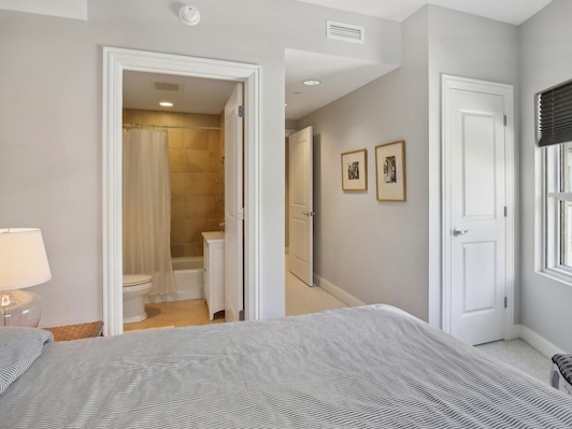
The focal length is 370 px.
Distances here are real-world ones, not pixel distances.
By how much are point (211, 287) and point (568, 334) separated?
292 cm

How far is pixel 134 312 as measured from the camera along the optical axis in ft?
11.9

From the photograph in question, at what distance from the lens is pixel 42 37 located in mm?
2226

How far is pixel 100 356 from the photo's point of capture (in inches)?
51.0

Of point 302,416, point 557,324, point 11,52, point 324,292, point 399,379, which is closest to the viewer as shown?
point 302,416

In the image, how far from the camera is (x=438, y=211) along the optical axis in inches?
110

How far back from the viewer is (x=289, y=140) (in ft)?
17.8

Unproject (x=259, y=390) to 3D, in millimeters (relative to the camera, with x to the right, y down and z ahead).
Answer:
(-73, 499, 1044)

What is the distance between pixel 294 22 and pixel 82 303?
94.5 inches

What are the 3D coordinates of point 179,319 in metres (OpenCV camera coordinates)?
(-1.04, 1.03, 3.63)

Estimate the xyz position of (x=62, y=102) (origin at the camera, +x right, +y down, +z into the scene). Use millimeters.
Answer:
(-1326, -666, 2262)

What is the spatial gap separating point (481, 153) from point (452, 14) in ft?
3.59

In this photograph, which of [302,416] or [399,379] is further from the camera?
[399,379]

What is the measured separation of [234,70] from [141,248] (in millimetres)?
2456

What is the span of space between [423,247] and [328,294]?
6.14 ft

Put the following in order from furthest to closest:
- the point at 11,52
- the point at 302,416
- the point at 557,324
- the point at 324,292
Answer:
the point at 324,292 > the point at 557,324 > the point at 11,52 > the point at 302,416

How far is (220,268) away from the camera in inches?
142

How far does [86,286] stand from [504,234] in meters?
3.13

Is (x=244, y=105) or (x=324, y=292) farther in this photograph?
(x=324, y=292)

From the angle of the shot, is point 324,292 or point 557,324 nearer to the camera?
point 557,324

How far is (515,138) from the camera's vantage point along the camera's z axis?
299cm

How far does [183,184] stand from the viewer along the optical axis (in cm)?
503

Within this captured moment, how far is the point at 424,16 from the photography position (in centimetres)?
276
